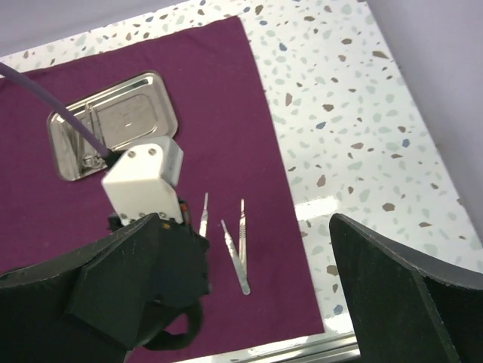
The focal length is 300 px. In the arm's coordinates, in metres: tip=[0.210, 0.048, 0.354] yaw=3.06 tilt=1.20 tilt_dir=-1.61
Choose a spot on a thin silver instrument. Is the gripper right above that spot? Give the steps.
Thin silver instrument: at (238, 268)
Going straight down, the gripper lands at: (272, 265)
Offset right in the picture: about -0.053 m
Offset up in the picture: about -0.003 m
Picture right, in the arm's axes = (cos(yaw), sin(yaw)) = (cos(3.06), sin(3.06)) = (-0.997, 0.082)
Picture up, in the arm's axes = (-sin(yaw), cos(yaw)) = (-0.082, -0.997)
Move = offset right * picture right + offset up * picture up = -0.053 * (-0.997, 0.082) + (-0.003) * (-0.082, -0.997) = (0.053, -0.001) m
Goal = tip + move = (0.210, 0.048) + (0.053, -0.001) = (0.263, 0.047) m
Length of the move = sqrt(0.053^2 + (-0.001)^2) = 0.053 m
Lined up (within 0.02 m)? 0.053 >= 0.02, so no
